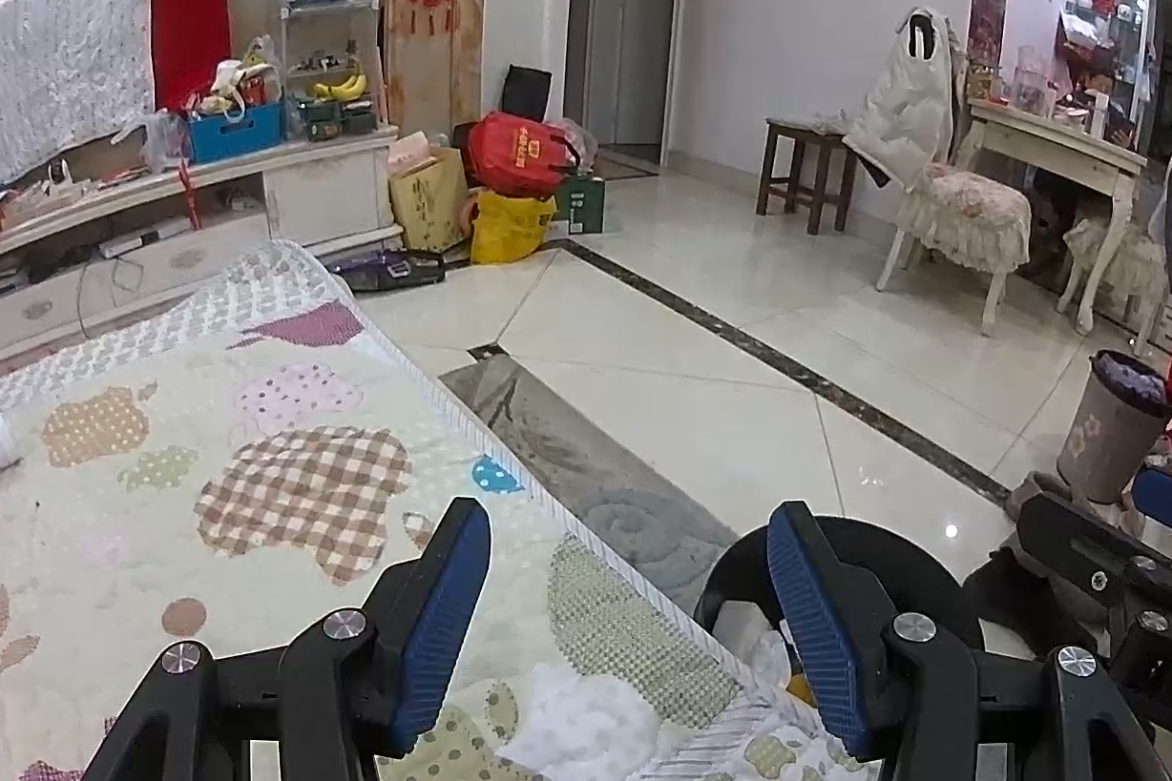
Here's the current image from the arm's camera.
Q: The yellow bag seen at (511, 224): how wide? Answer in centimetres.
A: 24 cm
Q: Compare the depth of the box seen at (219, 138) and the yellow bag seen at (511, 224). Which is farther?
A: the yellow bag
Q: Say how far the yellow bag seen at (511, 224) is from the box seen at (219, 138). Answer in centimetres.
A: 100 cm
